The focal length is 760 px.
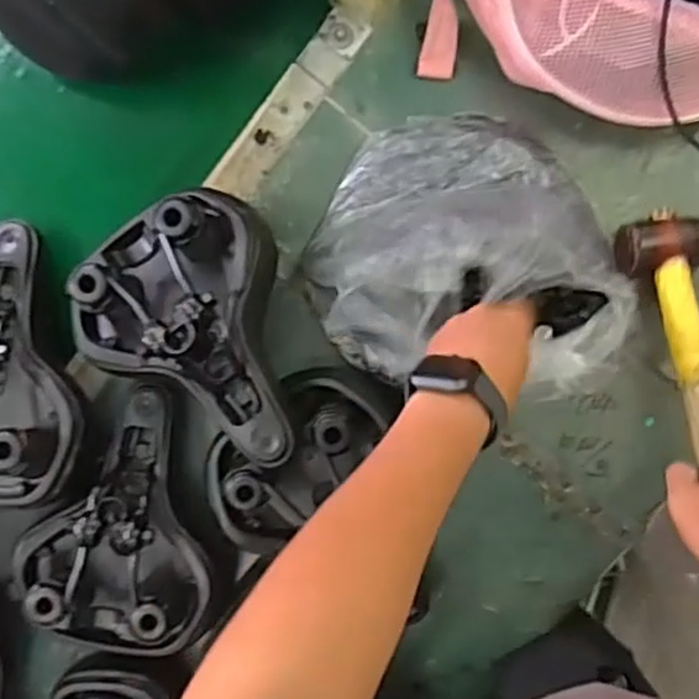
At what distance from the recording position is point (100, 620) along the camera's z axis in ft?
2.217

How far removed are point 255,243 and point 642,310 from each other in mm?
358

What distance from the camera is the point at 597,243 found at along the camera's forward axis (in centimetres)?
67.9

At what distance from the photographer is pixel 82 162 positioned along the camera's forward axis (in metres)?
0.771

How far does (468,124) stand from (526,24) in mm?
94

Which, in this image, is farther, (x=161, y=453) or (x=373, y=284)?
(x=161, y=453)

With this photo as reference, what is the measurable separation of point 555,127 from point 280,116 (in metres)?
0.256

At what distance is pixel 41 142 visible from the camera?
0.761 m

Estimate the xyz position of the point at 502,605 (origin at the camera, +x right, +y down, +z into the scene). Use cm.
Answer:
(15.0, 25.0, 71.6)

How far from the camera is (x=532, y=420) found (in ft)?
2.349

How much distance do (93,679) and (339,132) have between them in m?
0.555

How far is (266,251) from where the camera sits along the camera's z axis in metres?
0.651

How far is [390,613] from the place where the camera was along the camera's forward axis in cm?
42.9

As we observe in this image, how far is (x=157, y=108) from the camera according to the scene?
76.9cm

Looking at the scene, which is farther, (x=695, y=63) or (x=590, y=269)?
(x=590, y=269)

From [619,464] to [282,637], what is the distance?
454 millimetres

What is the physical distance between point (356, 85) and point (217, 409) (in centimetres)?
33.0

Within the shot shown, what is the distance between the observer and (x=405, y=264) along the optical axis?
617 millimetres

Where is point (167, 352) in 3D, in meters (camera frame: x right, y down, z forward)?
(-0.138, 0.004, 0.601)

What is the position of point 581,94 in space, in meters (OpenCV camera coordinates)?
(0.197, -0.213, 0.640)

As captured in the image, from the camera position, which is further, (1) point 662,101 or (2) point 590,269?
(2) point 590,269
